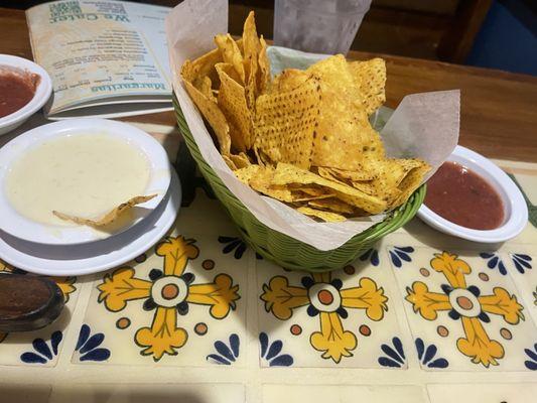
Prompt: is the camera less than 700 millimeters away from the white ceramic bowl at (500, 186)
Response: yep

Prompt: How much distance separates the camera from point (262, 268)? In mm, please.
Response: About 458 millimeters from the camera.

Prompt: Depth-wise, which is further back, the bowl of red salsa at (474, 199) or the basket of tortilla chips at (299, 146)?
Response: Probably the bowl of red salsa.

Prompt: Estimate the distance from the camera to the golden fried chip at (343, 121). In mm, please.
Response: Its depth is about 442 millimeters.

